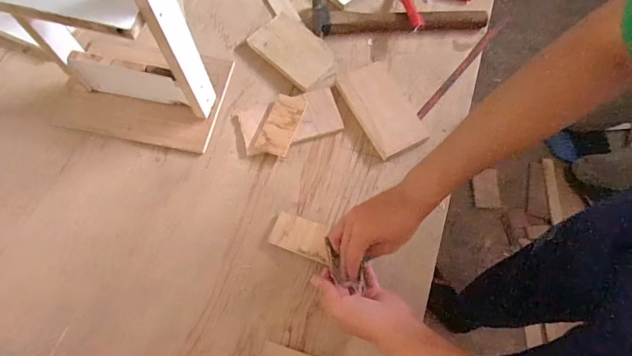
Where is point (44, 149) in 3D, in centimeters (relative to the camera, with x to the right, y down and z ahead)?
(-43.3, -4.6, 61.7)

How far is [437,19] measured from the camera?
0.69 metres

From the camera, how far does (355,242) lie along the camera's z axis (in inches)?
18.52

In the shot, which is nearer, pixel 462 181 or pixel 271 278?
pixel 462 181

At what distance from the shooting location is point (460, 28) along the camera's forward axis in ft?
2.26

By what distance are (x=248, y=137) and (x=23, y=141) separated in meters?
0.36

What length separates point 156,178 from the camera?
0.60m

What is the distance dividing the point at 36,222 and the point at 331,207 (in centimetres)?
44.2

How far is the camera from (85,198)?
592 mm

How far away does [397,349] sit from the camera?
41.7 centimetres

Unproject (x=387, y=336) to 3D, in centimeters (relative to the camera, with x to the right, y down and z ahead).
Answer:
(7.9, 17.6, 42.9)

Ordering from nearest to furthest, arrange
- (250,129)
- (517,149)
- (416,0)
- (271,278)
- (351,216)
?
(517,149)
(351,216)
(271,278)
(250,129)
(416,0)

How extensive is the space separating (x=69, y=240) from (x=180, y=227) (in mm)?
161

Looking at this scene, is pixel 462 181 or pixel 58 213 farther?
pixel 58 213

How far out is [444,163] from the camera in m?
0.44

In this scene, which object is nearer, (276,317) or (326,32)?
(276,317)

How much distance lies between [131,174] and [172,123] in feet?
0.33

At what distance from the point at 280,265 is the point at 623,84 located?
442 mm

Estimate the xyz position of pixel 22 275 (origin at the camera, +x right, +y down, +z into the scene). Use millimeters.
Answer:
(-414, 138, 544)

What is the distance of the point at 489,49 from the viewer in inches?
26.38

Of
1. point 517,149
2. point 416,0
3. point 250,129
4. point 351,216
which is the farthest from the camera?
point 416,0

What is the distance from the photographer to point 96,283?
1.786 feet

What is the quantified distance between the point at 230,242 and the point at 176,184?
0.418ft
